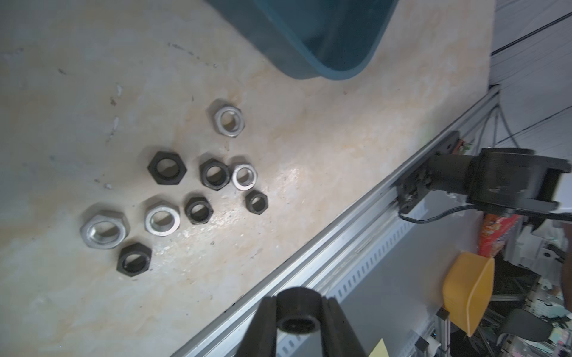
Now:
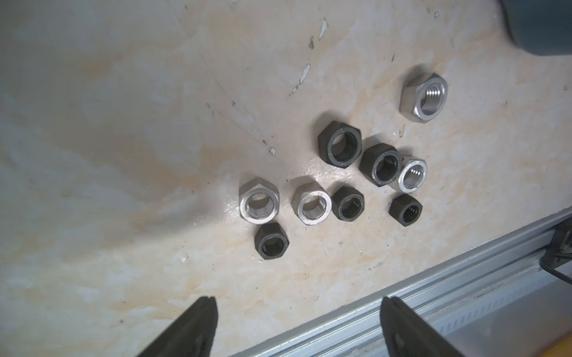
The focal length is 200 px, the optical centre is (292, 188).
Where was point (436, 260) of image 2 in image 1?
[310, 233]
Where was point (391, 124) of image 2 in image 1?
[215, 143]
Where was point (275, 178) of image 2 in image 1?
[120, 207]
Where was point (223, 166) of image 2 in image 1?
[60, 209]
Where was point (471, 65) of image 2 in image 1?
[262, 92]
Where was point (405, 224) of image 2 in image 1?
[258, 213]
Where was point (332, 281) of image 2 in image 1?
[219, 278]
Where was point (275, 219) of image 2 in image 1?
[133, 239]
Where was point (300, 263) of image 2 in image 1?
[178, 271]
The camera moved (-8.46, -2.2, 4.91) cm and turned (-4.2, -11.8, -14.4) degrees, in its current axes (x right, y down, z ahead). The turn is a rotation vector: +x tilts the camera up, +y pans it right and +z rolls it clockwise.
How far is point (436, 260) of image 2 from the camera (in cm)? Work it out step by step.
Match in image 1: (310, 233)
Lens distortion: small, but non-square pixels can throw off triangulation
Depth by eye ≈ 20.8 cm
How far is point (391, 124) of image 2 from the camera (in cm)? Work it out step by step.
Match in image 1: (215, 143)
Lens distortion: small
Corrected for the turn = (215, 143) rotated by (4.2, 11.8, 14.4) degrees = (273, 118)
Disparity in x = 273 − 391 = -118 px
Pixels from centre = 273 − 292 = -19 px
Depth = (focal length × move right − pixels from centre × move ahead) / disparity = (200 × (-8.46) − (-19) × 4.91) / (-118) = (-1692 − (-93.29)) / (-118) = -1598.71 / (-118) = 13.5 cm
